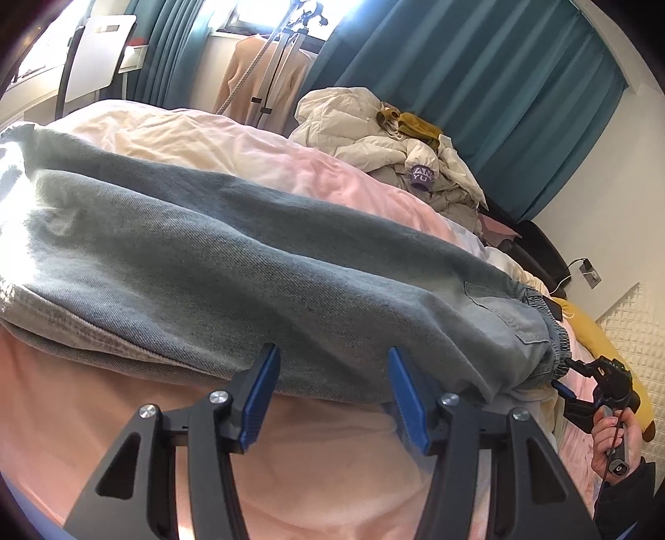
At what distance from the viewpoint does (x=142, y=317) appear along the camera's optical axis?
96mm

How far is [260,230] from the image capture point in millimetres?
188

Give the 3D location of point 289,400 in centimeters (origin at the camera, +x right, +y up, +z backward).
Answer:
(-2.9, -7.9, -15.8)

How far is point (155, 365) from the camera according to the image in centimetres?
10.1

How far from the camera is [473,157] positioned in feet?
3.919

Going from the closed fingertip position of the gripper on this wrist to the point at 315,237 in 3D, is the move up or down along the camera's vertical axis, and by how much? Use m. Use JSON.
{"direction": "up", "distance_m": 0.071}

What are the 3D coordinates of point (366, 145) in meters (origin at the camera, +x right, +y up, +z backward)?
(0.121, 0.483, -0.795)

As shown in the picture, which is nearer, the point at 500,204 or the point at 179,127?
the point at 179,127

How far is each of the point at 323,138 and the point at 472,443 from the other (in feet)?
2.918

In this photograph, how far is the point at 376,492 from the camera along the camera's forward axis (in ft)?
0.397

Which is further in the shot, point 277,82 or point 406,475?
point 277,82

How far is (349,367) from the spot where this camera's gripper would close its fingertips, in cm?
2.2

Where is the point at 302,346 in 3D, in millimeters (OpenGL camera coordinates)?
(-16, -35, -137)

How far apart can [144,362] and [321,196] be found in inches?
11.27

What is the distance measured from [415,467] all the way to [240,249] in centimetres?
18.7

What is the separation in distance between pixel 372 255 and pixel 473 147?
1439 millimetres

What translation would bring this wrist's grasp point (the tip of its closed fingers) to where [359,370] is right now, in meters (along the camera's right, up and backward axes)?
(0.016, -0.017, -0.014)

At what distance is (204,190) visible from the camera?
16.8 centimetres

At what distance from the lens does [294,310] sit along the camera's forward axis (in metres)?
0.128

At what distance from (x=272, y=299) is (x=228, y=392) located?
0.185ft

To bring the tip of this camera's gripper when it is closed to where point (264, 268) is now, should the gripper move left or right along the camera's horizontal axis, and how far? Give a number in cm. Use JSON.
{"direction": "left", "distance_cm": 3.3}

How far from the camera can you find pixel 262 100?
0.922 m

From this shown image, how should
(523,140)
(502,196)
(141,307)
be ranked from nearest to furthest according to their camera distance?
(141,307) → (523,140) → (502,196)

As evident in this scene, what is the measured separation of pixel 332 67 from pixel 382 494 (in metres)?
1.401

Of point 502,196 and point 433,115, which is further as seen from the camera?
point 502,196

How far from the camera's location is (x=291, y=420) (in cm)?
15.0

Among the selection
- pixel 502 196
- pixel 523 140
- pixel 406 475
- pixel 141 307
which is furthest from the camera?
pixel 502 196
